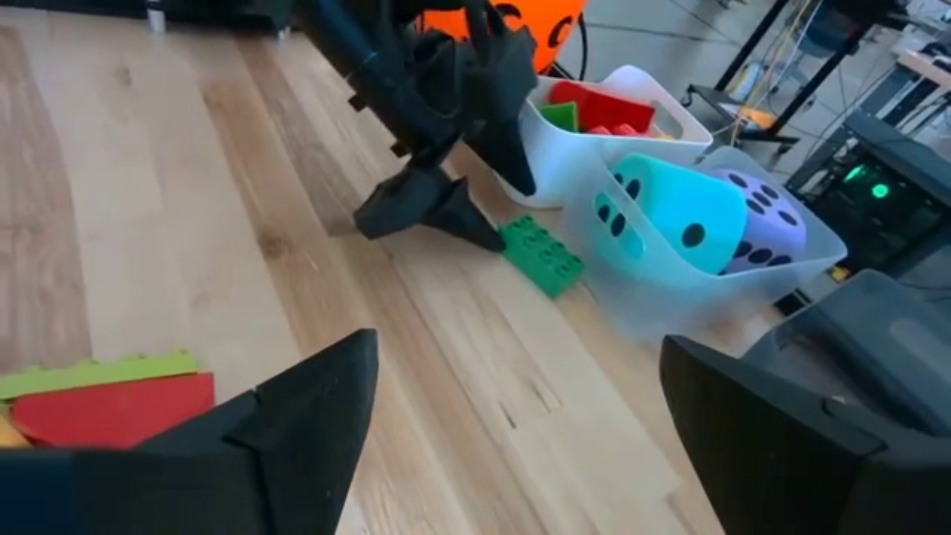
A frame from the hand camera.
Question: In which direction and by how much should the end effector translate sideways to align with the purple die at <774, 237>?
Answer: Right 20.9 cm.

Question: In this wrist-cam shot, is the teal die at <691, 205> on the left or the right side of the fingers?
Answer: Right.

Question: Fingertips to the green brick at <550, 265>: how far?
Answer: 24.3 cm.

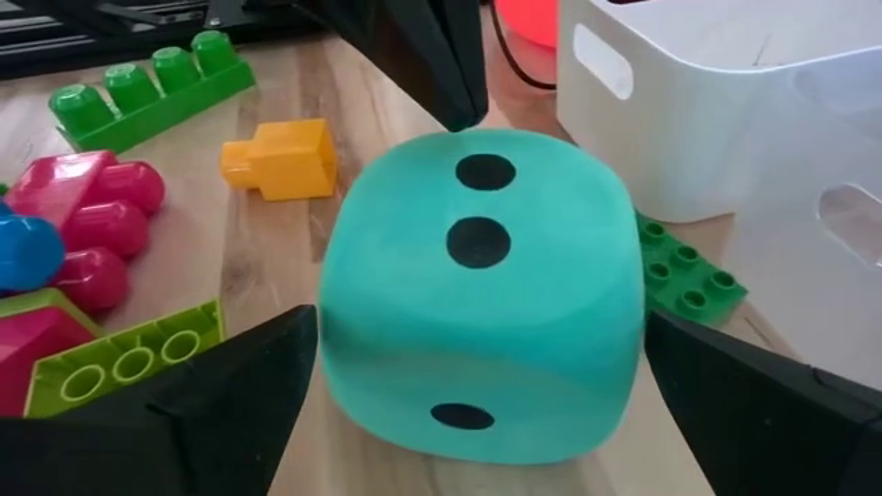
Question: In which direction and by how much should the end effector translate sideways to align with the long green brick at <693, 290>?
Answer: Right 8.2 cm.

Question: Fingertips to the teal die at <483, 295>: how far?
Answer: 1.3 cm.

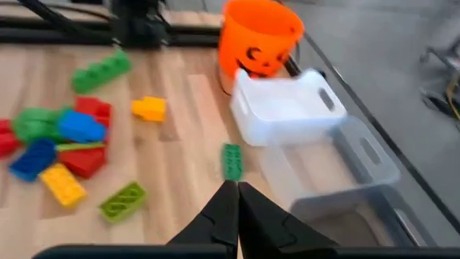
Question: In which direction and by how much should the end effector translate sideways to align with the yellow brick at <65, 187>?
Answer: Left 21.6 cm.

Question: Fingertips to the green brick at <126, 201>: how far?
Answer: 30.1 cm.

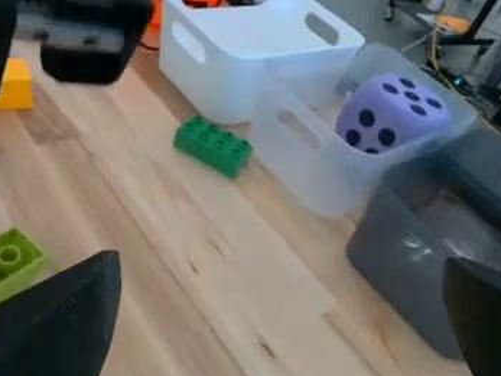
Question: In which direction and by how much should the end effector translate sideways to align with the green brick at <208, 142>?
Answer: Left 3.9 cm.

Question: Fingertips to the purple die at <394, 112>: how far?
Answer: 34.3 cm.

